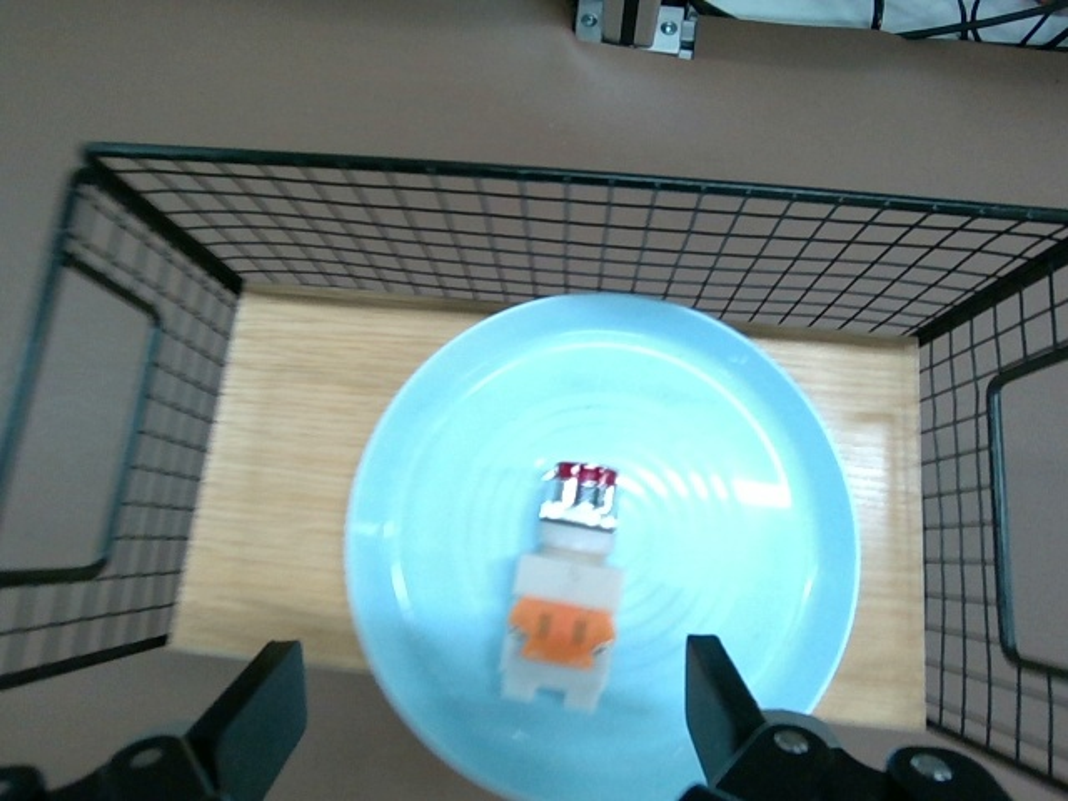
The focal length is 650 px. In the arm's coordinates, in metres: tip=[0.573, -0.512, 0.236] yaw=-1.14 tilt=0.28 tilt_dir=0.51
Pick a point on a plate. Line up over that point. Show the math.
Plate: at (733, 551)
Going straight down, the gripper lands at: (512, 624)
Error right in the image ≈ 0.083 m
Error up in the image ≈ 0.022 m
Image right, in the arm's axes = (cos(yaw), sin(yaw)) = (cos(-1.14), sin(-1.14)) = (0.418, -0.909)
Image up, in the arm's axes = (-sin(yaw), cos(yaw)) = (0.909, 0.418)
Move = error right * image right + error up * image up = 0.083 * (0.418, -0.909) + 0.022 * (0.909, 0.418) = (0.055, -0.066) m
Target = tip + move = (0.573, -0.512) + (0.055, -0.066) = (0.628, -0.578) m
Distance to move = sqrt(0.055^2 + (-0.066)^2) = 0.086 m
Lined up already (within 0.02 m)? 0.086 >= 0.02, so no
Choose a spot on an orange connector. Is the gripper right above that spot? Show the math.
Orange connector: at (568, 603)
Going straight down, the gripper lands at: (512, 624)
Error right in the image ≈ 0.019 m
Error up in the image ≈ 0.006 m
Image right, in the arm's axes = (cos(yaw), sin(yaw)) = (cos(-1.14), sin(-1.14)) = (0.418, -0.909)
Image up, in the arm's axes = (-sin(yaw), cos(yaw)) = (0.909, 0.418)
Move = error right * image right + error up * image up = 0.019 * (0.418, -0.909) + 0.006 * (0.909, 0.418) = (0.013, -0.015) m
Target = tip + move = (0.573, -0.512) + (0.013, -0.015) = (0.586, -0.527) m
Distance to move = sqrt(0.013^2 + (-0.015)^2) = 0.01985 m
Lined up (within 0.02 m)? 0.01985 < 0.02, so yes
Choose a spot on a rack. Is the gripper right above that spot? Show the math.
Rack: at (302, 453)
Going straight down, the gripper lands at: (512, 624)
Error right in the image ≈ -0.087 m
Error up in the image ≈ 0.063 m
Image right, in the arm's axes = (cos(yaw), sin(yaw)) = (cos(-1.14), sin(-1.14)) = (0.418, -0.909)
Image up, in the arm's axes = (-sin(yaw), cos(yaw)) = (0.909, 0.418)
Move = error right * image right + error up * image up = -0.087 * (0.418, -0.909) + 0.063 * (0.909, 0.418) = (0.021, 0.105) m
Target = tip + move = (0.573, -0.512) + (0.021, 0.105) = (0.594, -0.407) m
Distance to move = sqrt(0.021^2 + 0.105^2) = 0.107 m
Lined up (within 0.02 m)? 0.107 >= 0.02, so no
